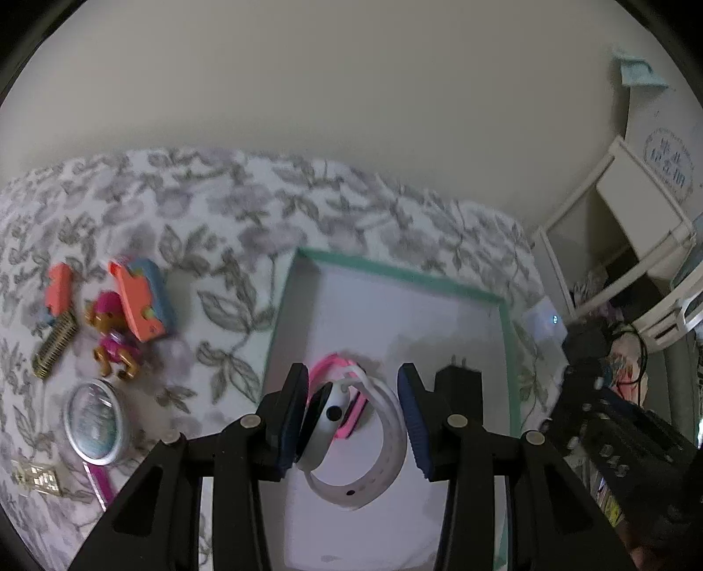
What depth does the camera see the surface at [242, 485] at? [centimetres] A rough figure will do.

Approximately 5 cm.

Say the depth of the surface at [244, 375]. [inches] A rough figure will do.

It's roughly 8 in from the lens.

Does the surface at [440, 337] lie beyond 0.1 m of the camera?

yes

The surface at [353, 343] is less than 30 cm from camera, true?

yes

